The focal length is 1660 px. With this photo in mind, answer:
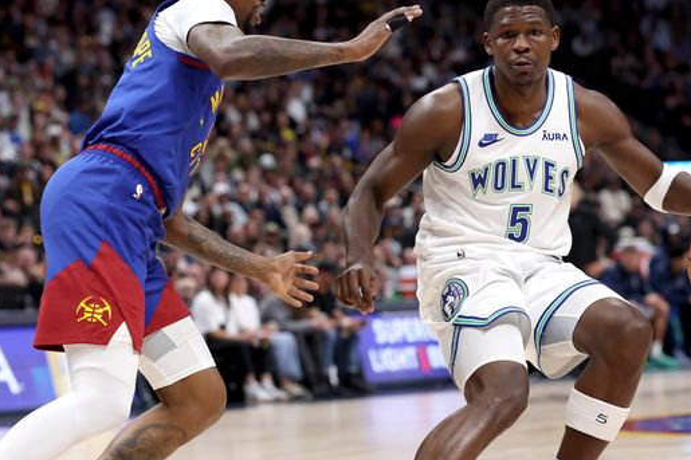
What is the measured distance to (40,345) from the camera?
5.10 metres

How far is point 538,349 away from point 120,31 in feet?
59.1

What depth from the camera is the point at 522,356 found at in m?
5.41

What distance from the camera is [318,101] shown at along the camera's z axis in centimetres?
2448

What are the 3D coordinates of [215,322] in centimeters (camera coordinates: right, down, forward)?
(-127, 90, 1620)

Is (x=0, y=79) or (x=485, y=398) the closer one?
(x=485, y=398)

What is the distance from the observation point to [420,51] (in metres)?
27.2

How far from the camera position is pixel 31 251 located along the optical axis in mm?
15596

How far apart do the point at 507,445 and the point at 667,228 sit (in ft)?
39.9

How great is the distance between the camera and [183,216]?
18.4 ft

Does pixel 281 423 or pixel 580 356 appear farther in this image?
pixel 281 423

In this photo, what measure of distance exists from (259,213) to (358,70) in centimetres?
777

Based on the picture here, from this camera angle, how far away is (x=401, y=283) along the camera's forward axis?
19080 millimetres

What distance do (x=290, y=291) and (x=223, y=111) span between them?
16.7 metres

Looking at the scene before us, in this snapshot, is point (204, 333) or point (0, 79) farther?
point (0, 79)

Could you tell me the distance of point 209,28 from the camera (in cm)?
507

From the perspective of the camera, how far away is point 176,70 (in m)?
5.26

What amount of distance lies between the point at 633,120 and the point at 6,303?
53.6ft

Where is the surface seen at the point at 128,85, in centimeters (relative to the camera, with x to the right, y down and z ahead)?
(-69, -46, 534)

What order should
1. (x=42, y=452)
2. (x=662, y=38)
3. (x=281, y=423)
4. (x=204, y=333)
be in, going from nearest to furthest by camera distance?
(x=42, y=452), (x=281, y=423), (x=204, y=333), (x=662, y=38)

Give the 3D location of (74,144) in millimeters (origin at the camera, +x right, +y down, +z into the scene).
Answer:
(-2990, -947, 18415)

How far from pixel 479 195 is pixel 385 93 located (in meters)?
19.6

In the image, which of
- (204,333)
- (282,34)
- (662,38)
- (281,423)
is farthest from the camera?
(662,38)
